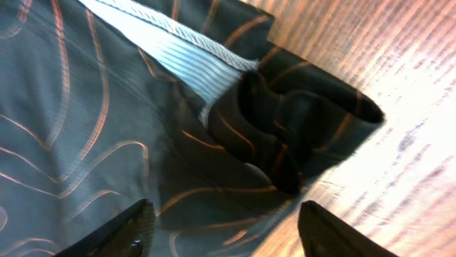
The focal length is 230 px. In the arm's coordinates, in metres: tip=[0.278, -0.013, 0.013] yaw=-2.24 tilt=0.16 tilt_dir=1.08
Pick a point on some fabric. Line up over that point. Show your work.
Fabric: pixel (108, 143)
Where the gripper would land: (230, 188)
Error right in the image ≈ -0.065 m
Error up in the image ≈ 0.014 m
Image right, in the arm's axes = (cos(yaw), sin(yaw)) = (cos(-2.24), sin(-2.24)) = (-0.620, -0.784)
Image up, in the arm's axes = (-sin(yaw), cos(yaw)) = (0.784, -0.620)
Move = error right × image right + error up × image up = -0.065 × (-0.620, -0.784) + 0.014 × (0.784, -0.620) = (0.051, 0.042) m
Goal = tip + move = (0.278, -0.013) + (0.051, 0.042) = (0.329, 0.029) m
Length of the move = √(0.051² + 0.042²) = 0.066 m
Lined up to begin with (within 0.02 m)? 0.066 ≥ 0.02, so no
